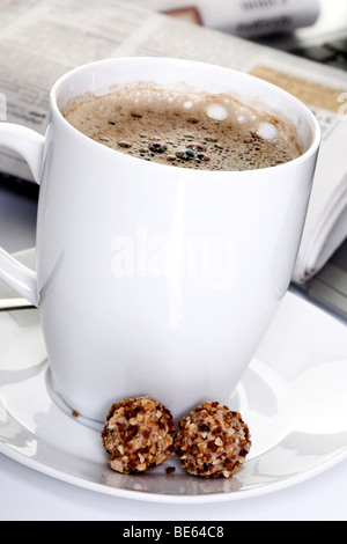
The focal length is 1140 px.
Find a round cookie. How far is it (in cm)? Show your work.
Location: (212, 441)
Endpoints: (190, 473), (233, 412)
Span in the image = √((233 − 190)² + (473 − 412)²) = 75 px
True span ≈ 2.3 cm
Distance from the camera = focal length × true span / span in the image = 1140 × 2.3 / 75 = 35.0 cm
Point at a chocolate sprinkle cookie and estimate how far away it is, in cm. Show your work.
Location: (138, 435)
Endpoints: (122, 472), (154, 401)
Span in the image = √((154 − 122)² + (472 − 401)²) = 78 px
True span ≈ 2.4 cm
Distance from the camera = focal length × true span / span in the image = 1140 × 2.4 / 78 = 35.1 cm
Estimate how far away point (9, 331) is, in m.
0.406
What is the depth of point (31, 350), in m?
0.400
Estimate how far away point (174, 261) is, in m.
0.337
